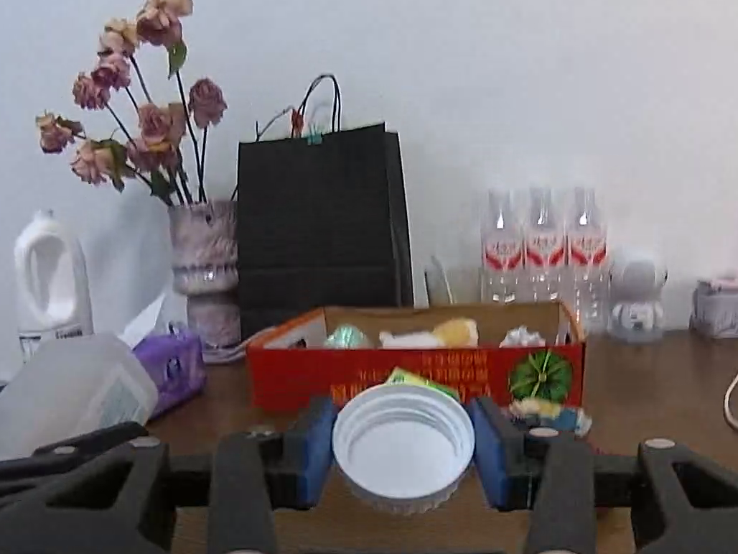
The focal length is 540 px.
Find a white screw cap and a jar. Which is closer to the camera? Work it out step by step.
White screw cap: at (402, 444), depth ≈ 11.8 cm
Jar: at (64, 397), depth ≈ 16.2 cm
Compare the depths: 11.8 < 16.2
Answer: white screw cap
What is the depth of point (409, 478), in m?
0.114
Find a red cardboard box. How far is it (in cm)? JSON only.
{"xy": [306, 373], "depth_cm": 50.3}
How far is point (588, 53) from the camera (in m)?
0.732
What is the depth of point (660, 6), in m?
0.691
